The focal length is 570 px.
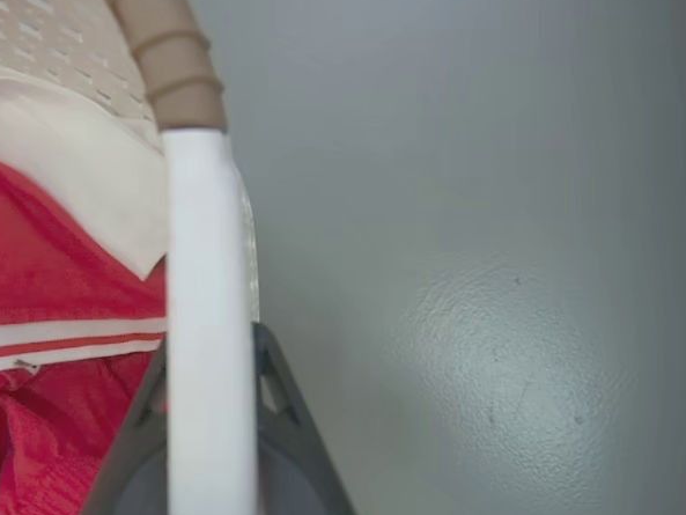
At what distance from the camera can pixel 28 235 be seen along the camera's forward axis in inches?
6.39

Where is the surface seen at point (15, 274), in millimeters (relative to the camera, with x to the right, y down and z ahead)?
(-99, 5, 155)

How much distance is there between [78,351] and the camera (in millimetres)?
160

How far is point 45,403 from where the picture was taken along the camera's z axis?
0.538 ft

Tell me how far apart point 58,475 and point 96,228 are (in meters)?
0.078

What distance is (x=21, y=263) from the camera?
0.157 meters

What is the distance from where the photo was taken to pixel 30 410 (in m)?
0.159

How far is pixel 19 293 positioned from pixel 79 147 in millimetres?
51

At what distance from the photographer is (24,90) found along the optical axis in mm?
166

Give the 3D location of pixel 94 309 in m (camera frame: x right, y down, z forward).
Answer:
(-0.078, 0.016, 0.167)

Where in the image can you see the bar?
(206, 229)

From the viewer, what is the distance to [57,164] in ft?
0.554

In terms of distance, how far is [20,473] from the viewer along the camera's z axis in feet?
0.499
